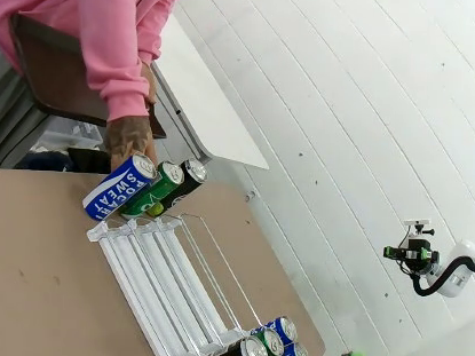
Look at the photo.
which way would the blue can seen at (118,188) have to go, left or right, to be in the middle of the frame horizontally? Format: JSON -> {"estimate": "right"}
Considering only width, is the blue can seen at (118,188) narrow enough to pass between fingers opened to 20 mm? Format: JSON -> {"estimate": false}
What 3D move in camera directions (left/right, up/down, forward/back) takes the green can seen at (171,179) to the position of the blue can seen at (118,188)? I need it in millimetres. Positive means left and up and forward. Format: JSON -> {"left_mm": 76, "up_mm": -21, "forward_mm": -55}
